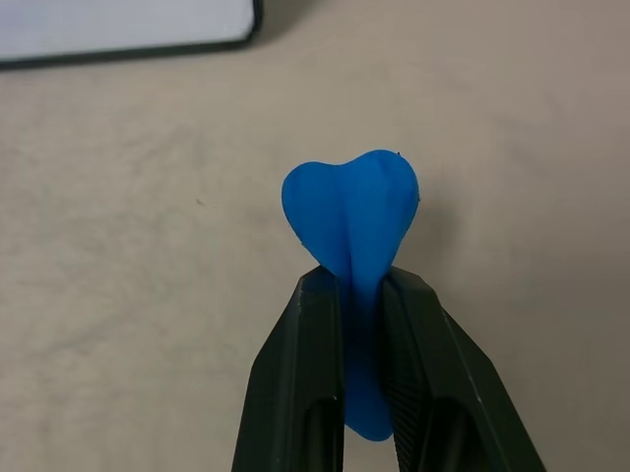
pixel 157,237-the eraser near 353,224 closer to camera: eraser near 353,224
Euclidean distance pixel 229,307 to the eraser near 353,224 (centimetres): 6.2
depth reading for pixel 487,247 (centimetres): 13.5
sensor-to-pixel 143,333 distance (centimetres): 12.6
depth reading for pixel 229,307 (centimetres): 13.1
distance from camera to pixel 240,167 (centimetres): 15.0
